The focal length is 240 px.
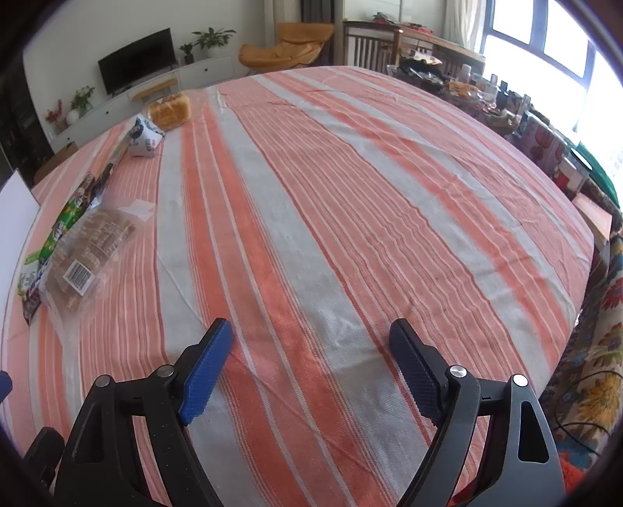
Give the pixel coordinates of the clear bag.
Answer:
(90, 254)

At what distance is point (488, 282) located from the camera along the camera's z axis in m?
0.131

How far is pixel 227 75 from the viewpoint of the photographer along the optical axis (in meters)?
1.952

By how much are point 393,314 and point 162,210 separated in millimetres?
195

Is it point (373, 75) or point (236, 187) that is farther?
point (373, 75)

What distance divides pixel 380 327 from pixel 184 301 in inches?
4.47

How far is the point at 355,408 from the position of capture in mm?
96

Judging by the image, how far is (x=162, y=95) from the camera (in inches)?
68.43

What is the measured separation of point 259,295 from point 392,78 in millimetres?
594

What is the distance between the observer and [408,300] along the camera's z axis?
12.7 cm

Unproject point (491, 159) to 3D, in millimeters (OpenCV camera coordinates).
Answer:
(243, -130, 229)

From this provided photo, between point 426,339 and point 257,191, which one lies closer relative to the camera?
point 426,339

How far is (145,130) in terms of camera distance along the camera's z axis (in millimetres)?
223

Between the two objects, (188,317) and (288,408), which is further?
(188,317)

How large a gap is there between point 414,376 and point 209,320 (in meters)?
0.107

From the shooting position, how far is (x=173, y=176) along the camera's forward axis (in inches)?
8.10

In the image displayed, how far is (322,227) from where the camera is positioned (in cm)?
16.0

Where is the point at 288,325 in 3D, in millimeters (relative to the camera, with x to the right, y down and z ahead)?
(-10, 35, 122)
